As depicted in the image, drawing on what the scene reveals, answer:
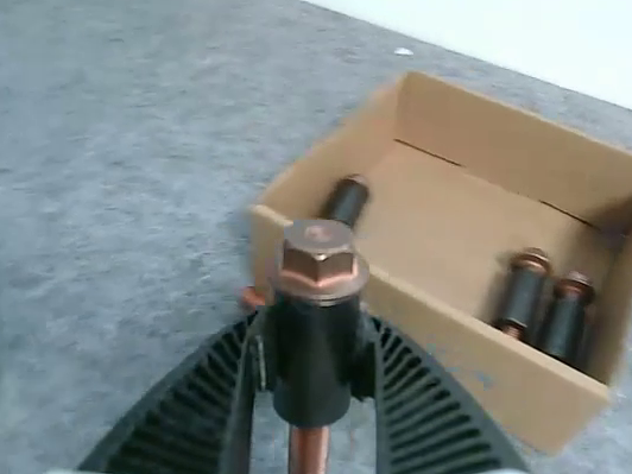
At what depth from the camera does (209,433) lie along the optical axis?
0.287 feet

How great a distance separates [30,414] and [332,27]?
370 millimetres

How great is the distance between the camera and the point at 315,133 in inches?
13.87

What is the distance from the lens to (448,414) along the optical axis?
0.296ft

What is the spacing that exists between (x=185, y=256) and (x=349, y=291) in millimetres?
183

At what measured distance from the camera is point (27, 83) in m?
0.366

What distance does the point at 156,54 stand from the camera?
1.332 feet

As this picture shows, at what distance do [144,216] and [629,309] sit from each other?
0.763 ft

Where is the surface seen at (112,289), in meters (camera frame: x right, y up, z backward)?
(-0.094, -0.024, -0.255)

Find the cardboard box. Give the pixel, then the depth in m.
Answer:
[427,314], 0.202 m

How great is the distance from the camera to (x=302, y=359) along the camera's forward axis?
0.110 metres

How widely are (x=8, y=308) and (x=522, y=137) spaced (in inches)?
10.66

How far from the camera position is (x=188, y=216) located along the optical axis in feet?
0.955

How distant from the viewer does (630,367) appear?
0.243m

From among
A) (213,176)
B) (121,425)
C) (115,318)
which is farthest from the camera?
(213,176)

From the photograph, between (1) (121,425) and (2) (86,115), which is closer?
(1) (121,425)

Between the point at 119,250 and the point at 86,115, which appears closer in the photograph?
the point at 119,250

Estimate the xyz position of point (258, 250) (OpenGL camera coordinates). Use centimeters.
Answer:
(-2.6, -0.6, -24.2)
